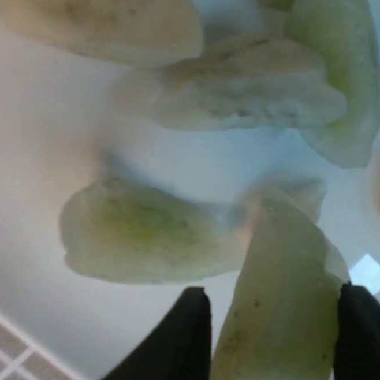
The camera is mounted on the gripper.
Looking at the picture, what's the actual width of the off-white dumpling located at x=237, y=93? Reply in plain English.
In reality, the off-white dumpling located at x=237, y=93 is 0.027 m wide.

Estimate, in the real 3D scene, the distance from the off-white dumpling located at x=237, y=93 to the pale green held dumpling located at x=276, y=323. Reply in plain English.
The vector from the off-white dumpling located at x=237, y=93 to the pale green held dumpling located at x=276, y=323 has a length of 0.067 m.

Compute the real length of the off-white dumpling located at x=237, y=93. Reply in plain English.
Tip to tip, the off-white dumpling located at x=237, y=93 measures about 0.063 m.

